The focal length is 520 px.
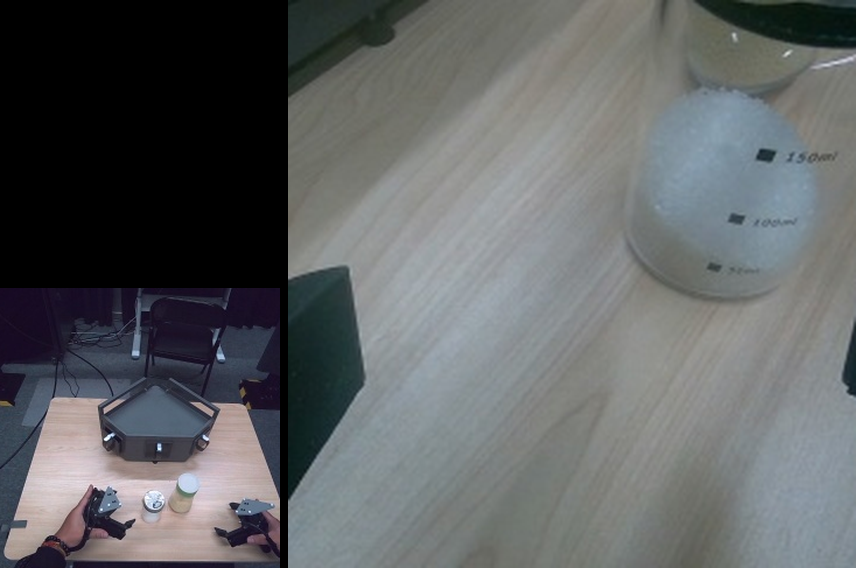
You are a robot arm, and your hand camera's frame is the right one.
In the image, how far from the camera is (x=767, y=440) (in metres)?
0.151

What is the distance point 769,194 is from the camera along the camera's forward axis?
5.30 inches

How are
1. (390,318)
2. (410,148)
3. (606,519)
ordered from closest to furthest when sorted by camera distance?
(606,519) → (390,318) → (410,148)

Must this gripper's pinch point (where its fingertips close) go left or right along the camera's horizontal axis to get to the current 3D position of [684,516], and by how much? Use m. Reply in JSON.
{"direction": "right", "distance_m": 0.023}

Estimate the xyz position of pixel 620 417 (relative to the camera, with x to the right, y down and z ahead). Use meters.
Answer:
(0.014, 0.040, 0.154)

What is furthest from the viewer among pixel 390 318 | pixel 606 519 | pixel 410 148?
pixel 410 148

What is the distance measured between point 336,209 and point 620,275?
0.108 metres

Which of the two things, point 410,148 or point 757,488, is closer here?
point 757,488

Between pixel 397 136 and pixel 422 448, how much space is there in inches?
5.08

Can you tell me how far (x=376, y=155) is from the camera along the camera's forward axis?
0.673 ft

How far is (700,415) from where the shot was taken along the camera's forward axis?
15.4cm

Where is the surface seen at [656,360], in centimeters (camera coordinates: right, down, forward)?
(2.6, 2.4, 16.2)

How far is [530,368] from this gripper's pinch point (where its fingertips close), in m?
0.058

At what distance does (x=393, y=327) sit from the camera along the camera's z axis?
166 mm

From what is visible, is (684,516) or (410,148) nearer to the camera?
(684,516)

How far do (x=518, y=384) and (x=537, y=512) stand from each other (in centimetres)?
3.7

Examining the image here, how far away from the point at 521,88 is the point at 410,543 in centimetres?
18.2

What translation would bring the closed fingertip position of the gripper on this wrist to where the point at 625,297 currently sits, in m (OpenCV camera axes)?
(0.010, 0.002, 0.061)

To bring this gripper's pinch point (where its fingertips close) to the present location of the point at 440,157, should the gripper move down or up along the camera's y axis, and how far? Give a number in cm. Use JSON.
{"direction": "up", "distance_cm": 5.3}

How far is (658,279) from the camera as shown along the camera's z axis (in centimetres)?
17.6

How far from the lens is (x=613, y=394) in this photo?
157 millimetres

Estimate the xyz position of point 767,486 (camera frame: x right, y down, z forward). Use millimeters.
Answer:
(55, 57, 145)

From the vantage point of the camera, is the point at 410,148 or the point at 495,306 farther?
the point at 410,148

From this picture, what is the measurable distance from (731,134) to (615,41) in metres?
0.148

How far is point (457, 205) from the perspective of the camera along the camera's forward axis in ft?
0.626

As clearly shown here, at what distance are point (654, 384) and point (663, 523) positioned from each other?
0.039 meters

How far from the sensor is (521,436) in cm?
15.0
